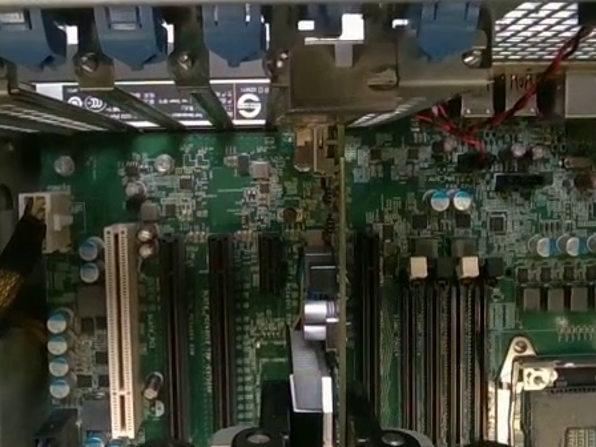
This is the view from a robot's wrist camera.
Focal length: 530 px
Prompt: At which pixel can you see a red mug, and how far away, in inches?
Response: not in the image

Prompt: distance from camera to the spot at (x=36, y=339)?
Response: 8.7 inches

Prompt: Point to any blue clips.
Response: (x=127, y=37)

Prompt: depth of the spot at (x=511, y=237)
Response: 9.1 inches

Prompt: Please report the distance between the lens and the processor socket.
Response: 9.4 inches

